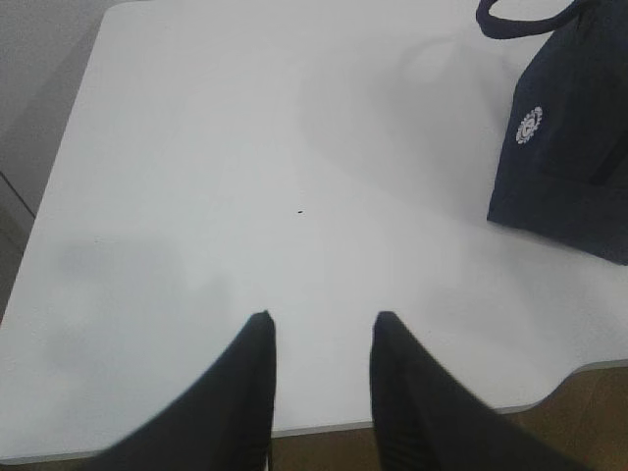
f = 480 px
How far is it from the lunch bag seen at (574, 147) over to the surface at (44, 237) (mm)? No need to be exact.
444
Which one is more distant from the lens: the surface at (525, 215) or the lunch bag seen at (574, 147)?
surface at (525, 215)
Distance between the surface at (303, 410) and the surface at (57, 204) please
Measure in mm. No need to be exact.
308
Which sits further from the lens, the surface at (214, 452) or the surface at (44, 237)?
surface at (44, 237)
Which is closest to the camera between the surface at (303, 410) and the surface at (57, 204)?
surface at (303, 410)
